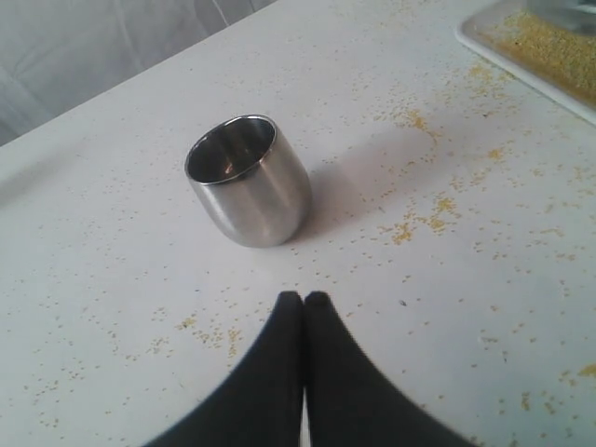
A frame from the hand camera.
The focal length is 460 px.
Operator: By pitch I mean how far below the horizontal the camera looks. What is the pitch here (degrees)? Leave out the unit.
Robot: 43
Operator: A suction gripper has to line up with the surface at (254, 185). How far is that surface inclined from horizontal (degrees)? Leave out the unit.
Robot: 85
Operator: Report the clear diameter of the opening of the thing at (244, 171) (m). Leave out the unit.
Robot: 0.061
